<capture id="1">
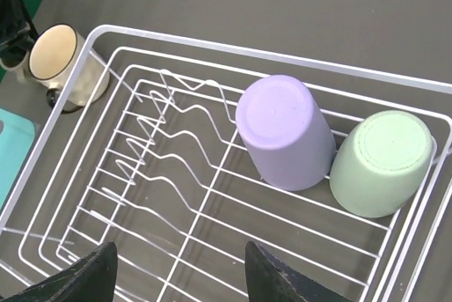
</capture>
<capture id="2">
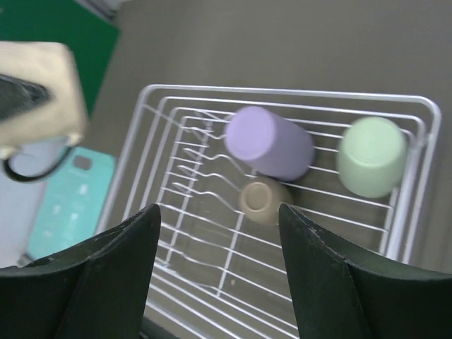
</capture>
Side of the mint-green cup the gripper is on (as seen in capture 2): left
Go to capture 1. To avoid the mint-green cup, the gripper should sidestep left.
